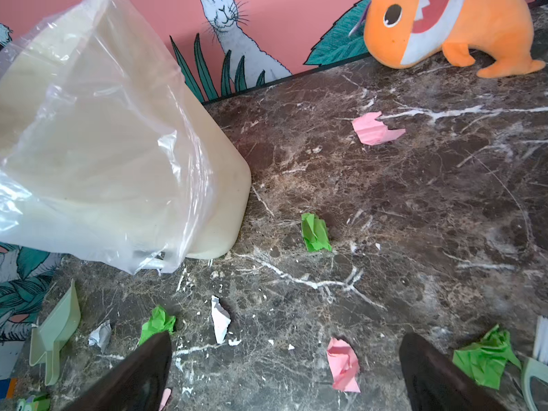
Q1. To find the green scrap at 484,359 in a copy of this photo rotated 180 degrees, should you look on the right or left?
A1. left

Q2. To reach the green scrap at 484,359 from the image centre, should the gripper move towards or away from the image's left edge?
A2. away from

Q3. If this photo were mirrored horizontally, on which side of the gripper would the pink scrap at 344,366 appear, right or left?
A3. left

